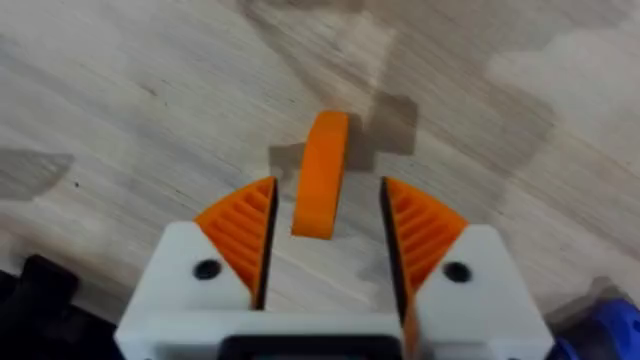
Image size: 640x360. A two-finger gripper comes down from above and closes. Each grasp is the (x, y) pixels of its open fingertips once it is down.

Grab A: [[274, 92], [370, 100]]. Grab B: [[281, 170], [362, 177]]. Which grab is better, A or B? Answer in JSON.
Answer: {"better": "B", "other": "misses"}

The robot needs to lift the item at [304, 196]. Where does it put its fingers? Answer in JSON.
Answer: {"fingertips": [[282, 171], [360, 177]]}

